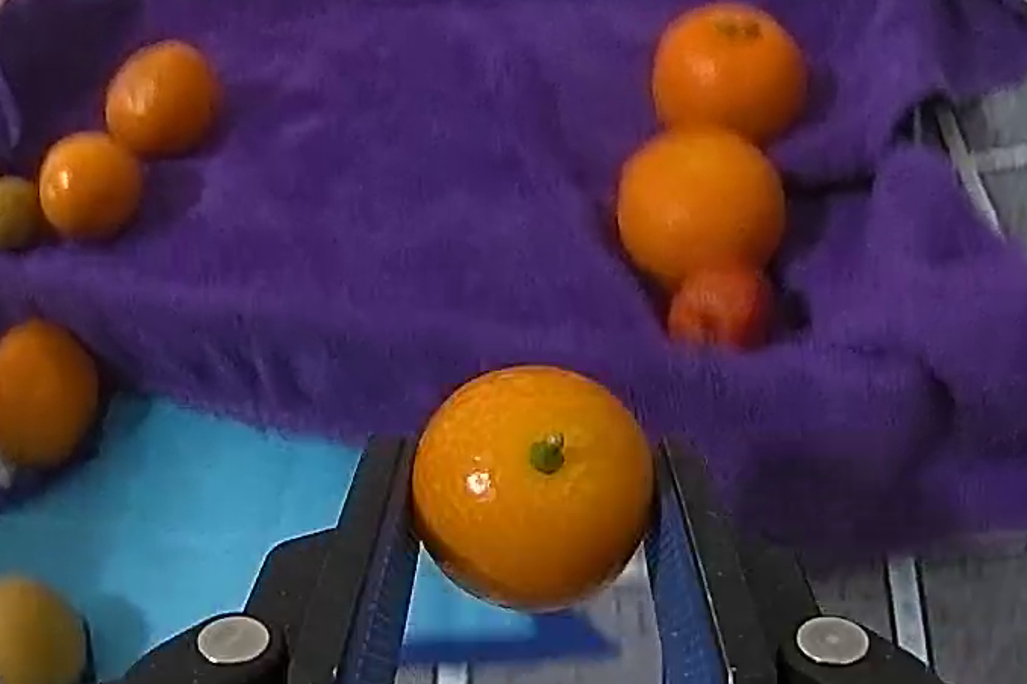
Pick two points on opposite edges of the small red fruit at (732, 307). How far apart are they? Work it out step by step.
Real size ≈ 2.1 cm
Edges: (668, 307), (768, 307)
Size in the image = 768 − 668 = 100 px
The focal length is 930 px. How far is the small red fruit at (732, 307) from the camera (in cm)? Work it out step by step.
Depth = focal length × real size ÷ size in the image = 930 × 2.1 ÷ 100 = 19.5 cm
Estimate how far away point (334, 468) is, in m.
0.201
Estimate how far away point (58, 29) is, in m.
0.345
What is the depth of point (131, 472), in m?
0.208
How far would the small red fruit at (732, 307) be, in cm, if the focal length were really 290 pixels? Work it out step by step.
Depth = focal length × real size ÷ size in the image = 290 × 2.1 ÷ 100 = 6.1 cm
